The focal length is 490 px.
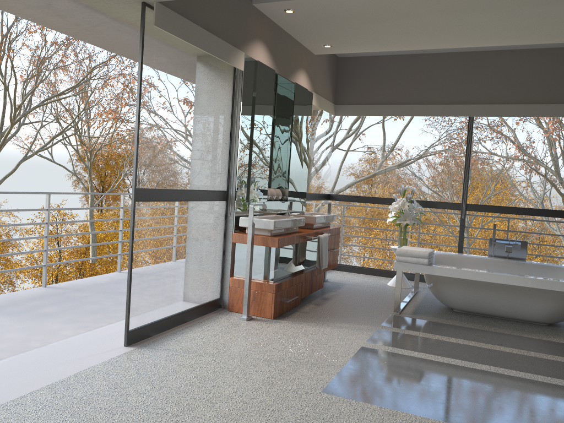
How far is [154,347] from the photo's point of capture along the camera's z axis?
3.34 metres

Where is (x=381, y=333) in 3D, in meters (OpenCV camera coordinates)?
(0.82, 1.05, 4.03)

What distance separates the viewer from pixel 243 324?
4.04m

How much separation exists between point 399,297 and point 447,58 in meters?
3.35

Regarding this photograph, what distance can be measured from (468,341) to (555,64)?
375 cm

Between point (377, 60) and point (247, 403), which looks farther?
point (377, 60)

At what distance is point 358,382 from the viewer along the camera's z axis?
2.97m

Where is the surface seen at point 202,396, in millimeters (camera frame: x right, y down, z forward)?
(-431, 1027, 2644)

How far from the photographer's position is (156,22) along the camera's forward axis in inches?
127

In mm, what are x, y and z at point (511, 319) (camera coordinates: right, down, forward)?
(2228, 1096, 4732)

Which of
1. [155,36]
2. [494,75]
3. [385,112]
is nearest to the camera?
[494,75]

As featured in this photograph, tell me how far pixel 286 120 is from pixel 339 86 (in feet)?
5.67

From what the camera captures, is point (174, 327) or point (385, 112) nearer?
point (174, 327)

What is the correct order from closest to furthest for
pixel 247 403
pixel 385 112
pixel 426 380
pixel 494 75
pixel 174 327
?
pixel 247 403 < pixel 426 380 < pixel 174 327 < pixel 494 75 < pixel 385 112

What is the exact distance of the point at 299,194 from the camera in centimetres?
578

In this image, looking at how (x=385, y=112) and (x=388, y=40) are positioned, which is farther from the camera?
(x=385, y=112)

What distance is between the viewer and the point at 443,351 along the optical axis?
12.1 ft

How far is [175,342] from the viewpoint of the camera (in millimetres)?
3472

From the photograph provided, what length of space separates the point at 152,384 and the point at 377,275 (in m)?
4.44

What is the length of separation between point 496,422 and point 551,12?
3.42 metres

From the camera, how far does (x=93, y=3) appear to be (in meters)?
3.31

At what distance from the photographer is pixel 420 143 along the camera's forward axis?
8428 mm

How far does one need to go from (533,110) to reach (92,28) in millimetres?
4965
